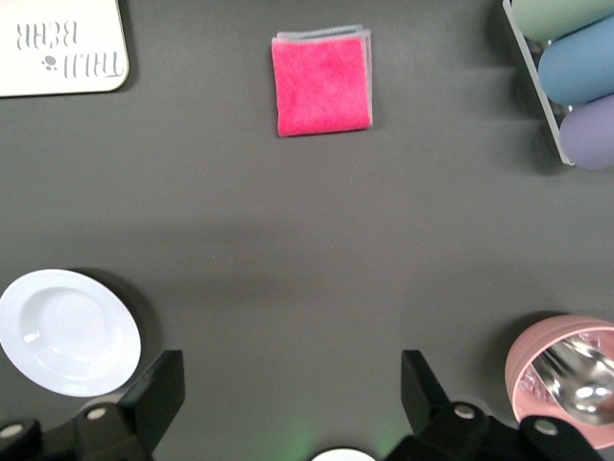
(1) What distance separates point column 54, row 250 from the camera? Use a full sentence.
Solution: From the viewpoint of this photo, point column 54, row 250 is 55.4 cm away.
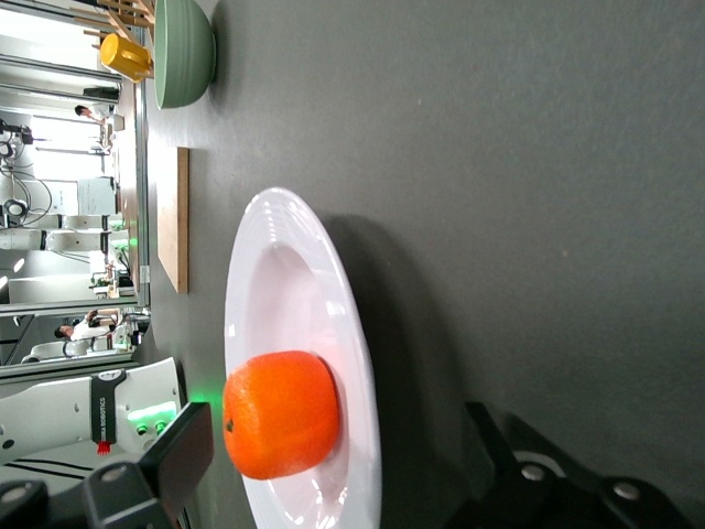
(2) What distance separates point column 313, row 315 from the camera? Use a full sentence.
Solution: From the viewpoint of this photo, point column 313, row 315 is 25.1 cm away.
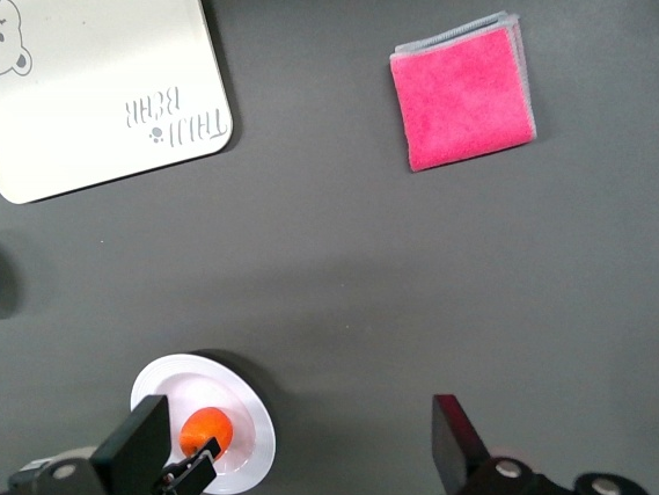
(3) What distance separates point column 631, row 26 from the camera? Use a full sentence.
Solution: From the viewpoint of this photo, point column 631, row 26 is 40.1 cm away.
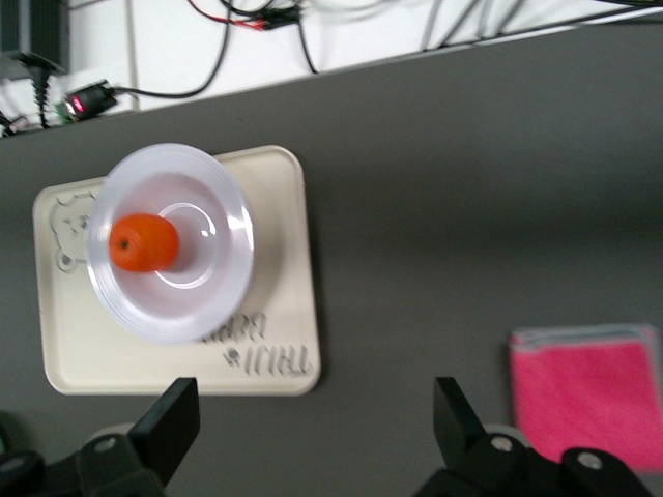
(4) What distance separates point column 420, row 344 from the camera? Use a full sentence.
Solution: From the viewpoint of this photo, point column 420, row 344 is 40.1 cm away.
